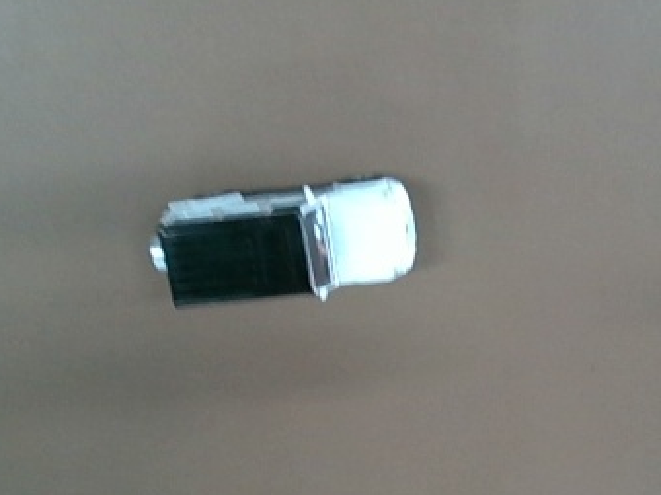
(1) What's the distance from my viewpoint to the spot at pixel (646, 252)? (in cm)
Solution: 39.7 cm.
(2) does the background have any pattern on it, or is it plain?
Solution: plain, no clear pattern
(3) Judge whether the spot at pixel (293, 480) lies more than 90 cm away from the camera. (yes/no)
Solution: No.
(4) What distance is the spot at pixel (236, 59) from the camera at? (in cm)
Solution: 39.8 cm.
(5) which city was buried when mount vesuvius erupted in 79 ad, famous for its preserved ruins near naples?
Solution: that was pompeii, though nearby herculaneum was buried too.
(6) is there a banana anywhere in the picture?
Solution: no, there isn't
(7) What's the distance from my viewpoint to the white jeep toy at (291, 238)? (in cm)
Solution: 37.0 cm.
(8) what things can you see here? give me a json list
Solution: ["white toy jeep with a black roof", "brown surface"]
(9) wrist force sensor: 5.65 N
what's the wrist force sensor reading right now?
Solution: the wrist force sensor reads 5.65 N.
